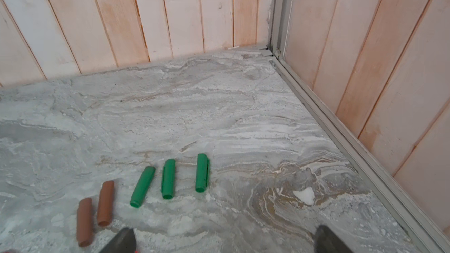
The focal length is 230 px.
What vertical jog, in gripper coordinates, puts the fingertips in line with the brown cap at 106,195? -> For the arm to point straight at the brown cap at 106,195, its up/down shift in the end effector's frame is 93 mm down.
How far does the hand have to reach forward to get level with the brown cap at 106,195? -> Depth-wise, along the approach, the brown cap at 106,195 lies in front of the fingers by 112 mm.
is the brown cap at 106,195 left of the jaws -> yes
